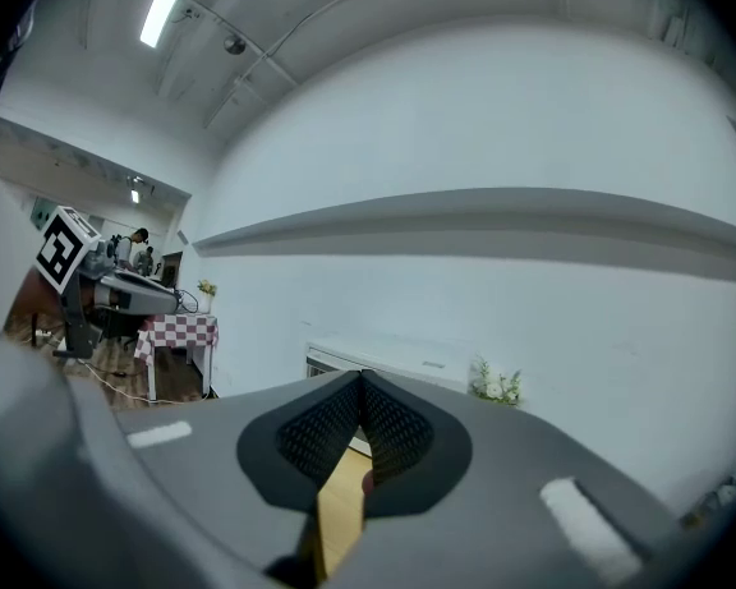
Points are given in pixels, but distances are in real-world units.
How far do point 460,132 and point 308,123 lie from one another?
3.232 feet

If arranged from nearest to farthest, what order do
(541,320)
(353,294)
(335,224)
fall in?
(541,320), (353,294), (335,224)

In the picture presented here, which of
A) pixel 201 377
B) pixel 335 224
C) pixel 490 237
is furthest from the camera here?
pixel 201 377

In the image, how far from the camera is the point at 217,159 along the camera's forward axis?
2.032m

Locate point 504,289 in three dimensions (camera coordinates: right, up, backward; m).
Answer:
(0.428, 0.010, -0.540)

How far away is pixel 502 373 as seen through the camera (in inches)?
20.17

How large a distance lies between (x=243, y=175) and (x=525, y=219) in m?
1.943

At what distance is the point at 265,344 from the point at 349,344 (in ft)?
2.576

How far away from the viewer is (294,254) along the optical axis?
1.028 meters

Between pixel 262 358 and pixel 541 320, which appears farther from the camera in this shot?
pixel 262 358

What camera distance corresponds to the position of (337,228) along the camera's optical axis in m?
0.892

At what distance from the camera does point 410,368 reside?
15.56 inches

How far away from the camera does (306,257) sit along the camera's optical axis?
978 millimetres

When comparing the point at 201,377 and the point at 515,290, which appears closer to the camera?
the point at 515,290

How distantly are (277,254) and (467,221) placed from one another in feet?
3.397

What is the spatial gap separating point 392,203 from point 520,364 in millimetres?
667

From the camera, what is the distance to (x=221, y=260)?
1.599m

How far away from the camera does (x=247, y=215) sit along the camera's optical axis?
1097mm

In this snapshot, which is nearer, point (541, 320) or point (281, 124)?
point (541, 320)

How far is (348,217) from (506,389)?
32.68 inches

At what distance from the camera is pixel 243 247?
1.373 metres

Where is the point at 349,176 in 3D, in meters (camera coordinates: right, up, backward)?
(-0.072, 0.464, -0.683)

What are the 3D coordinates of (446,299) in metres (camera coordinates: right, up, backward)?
(0.263, -0.019, -0.625)
